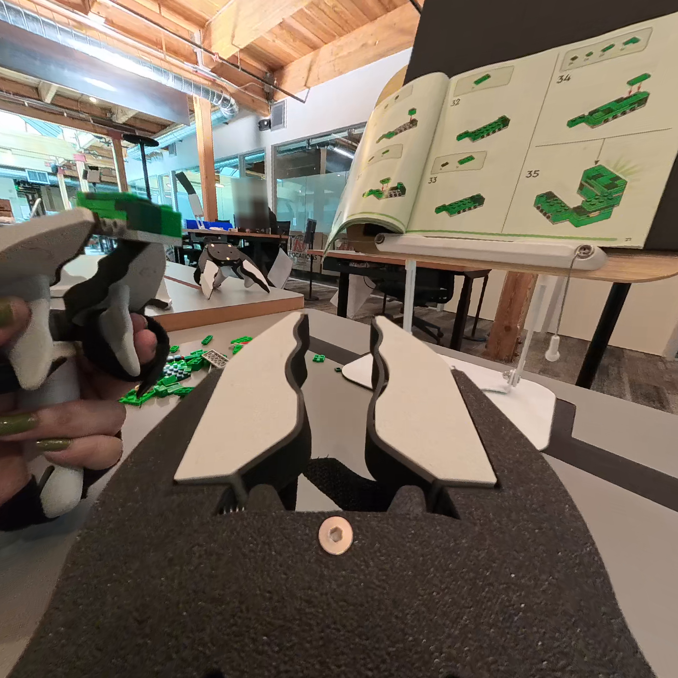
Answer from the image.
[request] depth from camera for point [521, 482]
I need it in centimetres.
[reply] 6.2 centimetres.
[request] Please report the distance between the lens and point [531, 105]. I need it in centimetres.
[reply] 26.2 centimetres.
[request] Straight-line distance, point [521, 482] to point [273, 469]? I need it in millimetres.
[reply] 55 millimetres.
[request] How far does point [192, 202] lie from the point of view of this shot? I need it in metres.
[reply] 3.226 metres.
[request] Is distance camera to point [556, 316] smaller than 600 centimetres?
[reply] Yes.
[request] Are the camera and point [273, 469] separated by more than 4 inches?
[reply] No.
